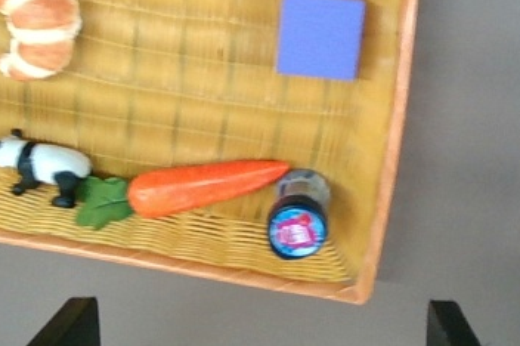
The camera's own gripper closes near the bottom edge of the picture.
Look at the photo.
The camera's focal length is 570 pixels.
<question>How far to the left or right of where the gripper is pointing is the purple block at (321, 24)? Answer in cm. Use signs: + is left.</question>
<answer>-2.7</answer>
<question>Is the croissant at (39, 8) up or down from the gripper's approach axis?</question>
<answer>up</answer>
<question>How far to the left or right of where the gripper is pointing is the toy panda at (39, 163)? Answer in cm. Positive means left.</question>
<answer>+21.8</answer>
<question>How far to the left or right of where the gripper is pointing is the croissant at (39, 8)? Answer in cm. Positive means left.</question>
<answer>+19.6</answer>
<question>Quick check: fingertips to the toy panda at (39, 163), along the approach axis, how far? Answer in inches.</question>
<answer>13.3</answer>
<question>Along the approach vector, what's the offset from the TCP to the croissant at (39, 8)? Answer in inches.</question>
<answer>11.8</answer>
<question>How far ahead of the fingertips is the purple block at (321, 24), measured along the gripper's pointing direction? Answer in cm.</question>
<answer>27.4</answer>
